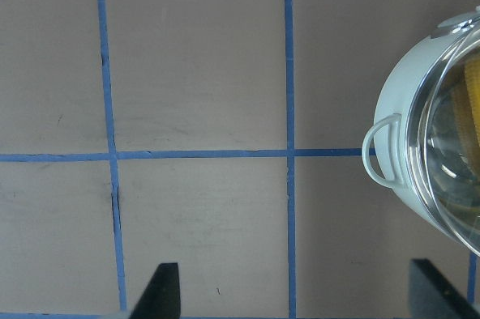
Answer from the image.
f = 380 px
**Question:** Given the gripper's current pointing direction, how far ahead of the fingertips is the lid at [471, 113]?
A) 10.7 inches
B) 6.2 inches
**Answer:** A)

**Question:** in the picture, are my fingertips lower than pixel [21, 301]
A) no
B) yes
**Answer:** A)

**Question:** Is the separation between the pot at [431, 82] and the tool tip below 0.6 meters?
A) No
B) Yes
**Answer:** B)

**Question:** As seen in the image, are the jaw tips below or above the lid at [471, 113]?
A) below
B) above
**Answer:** A)

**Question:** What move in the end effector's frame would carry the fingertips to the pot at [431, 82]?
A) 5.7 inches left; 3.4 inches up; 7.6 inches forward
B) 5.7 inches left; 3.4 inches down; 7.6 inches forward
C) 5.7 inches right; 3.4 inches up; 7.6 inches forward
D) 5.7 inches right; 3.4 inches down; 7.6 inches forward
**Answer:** C)

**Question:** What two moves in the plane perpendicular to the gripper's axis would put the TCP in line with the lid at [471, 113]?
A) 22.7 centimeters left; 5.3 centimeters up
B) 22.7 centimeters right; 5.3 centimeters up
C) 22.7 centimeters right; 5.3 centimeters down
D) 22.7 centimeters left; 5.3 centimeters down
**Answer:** B)

